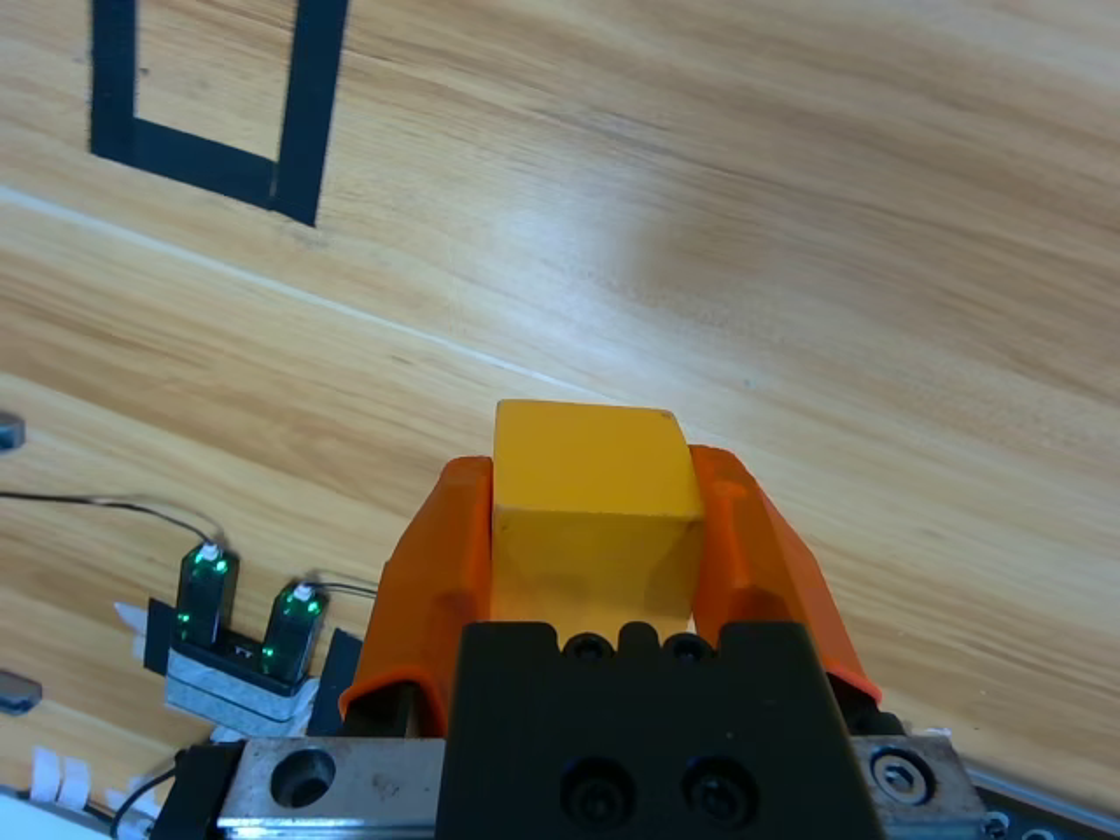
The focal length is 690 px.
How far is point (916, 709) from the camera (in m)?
0.321
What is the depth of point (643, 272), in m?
0.263
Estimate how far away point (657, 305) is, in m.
0.268
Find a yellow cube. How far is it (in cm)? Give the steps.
Position in the image: (597, 494)
Endpoints: (494, 521), (703, 525)
Span in the image = √((703 - 494)² + (525 - 521)²) = 209 px
Real span ≈ 3.8 cm
Depth = focal length · real span / span in the image = 690 · 3.8 / 209 = 12.5 cm
